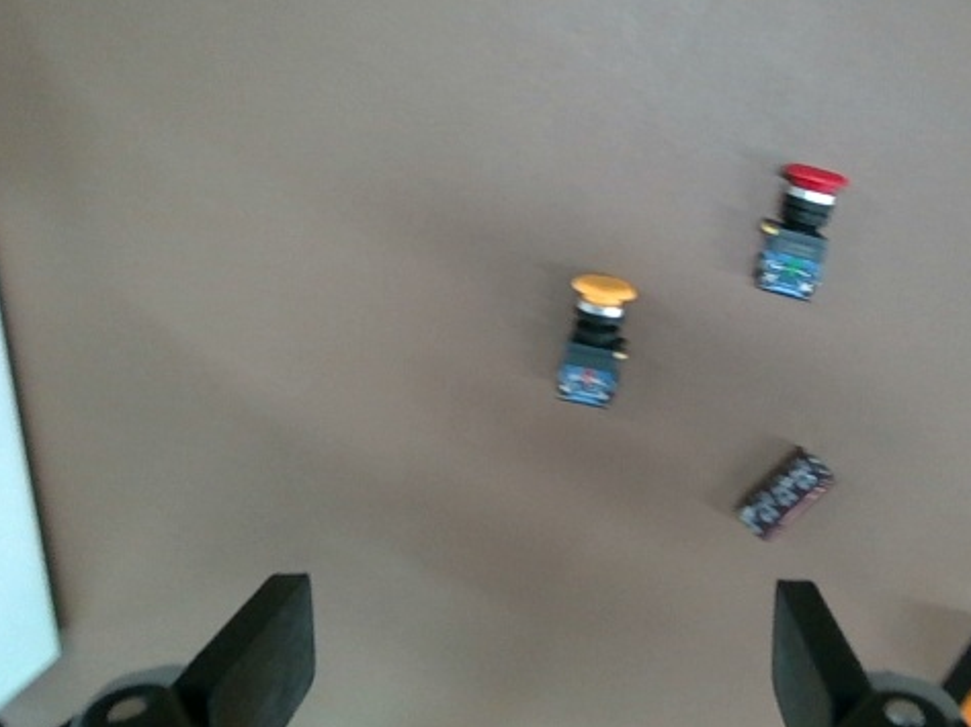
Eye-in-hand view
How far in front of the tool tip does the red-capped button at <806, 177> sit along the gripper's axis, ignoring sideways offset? 12.6 inches
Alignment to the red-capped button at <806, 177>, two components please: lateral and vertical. Right by 5.3 inches; up by 4.1 inches
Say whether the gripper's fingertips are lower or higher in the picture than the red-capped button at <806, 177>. Lower
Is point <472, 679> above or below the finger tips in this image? Below
